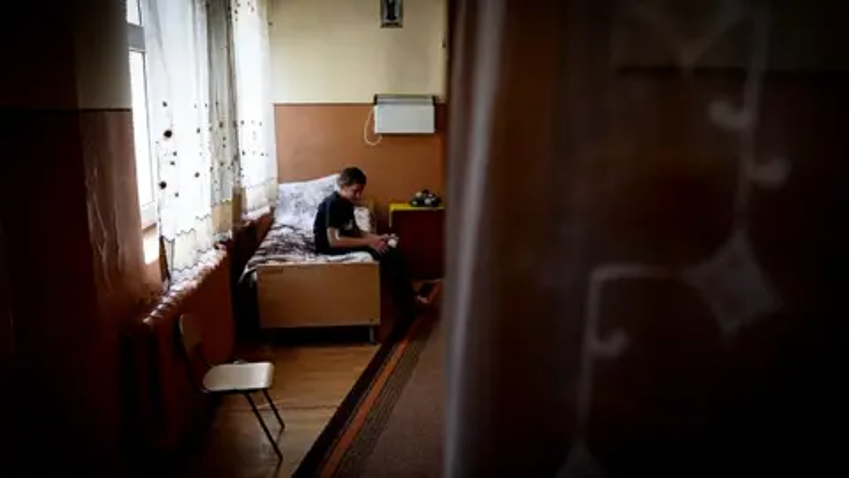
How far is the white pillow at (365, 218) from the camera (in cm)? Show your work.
Edges: (364, 206), (364, 231)
Physical size ≈ 17.3 cm
Size in the image = 231 − 206 = 25 px
Focal length ≈ 750 px
Distance = focal length × physical size / size in the image = 750 × 17.3 / 25 = 519.0 cm
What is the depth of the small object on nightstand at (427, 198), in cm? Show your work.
Edges: (410, 200), (442, 200)
Physical size ≈ 22.8 cm
Size in the image = 442 − 410 = 32 px
Distance = focal length × physical size / size in the image = 750 × 22.8 / 32 = 534.4 cm
